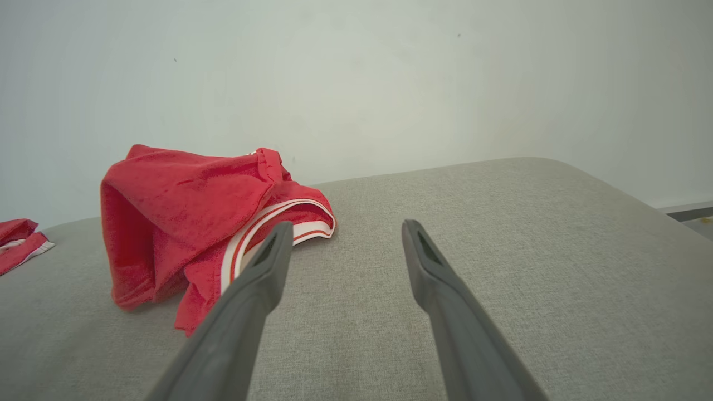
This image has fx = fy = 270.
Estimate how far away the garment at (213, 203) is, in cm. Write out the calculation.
Actual size ~ 18.9 cm
Edge pixels: (112, 275), (279, 158)
Apparent size = sqrt((279 - 112)**2 + (275 - 158)**2) = 204 px
Depth = focal length * actual size / apparent size = 270 * 18.9 / 204 = 25.0 cm
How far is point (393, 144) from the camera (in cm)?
62.6
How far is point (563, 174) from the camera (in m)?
0.398
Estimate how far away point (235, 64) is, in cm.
55.0
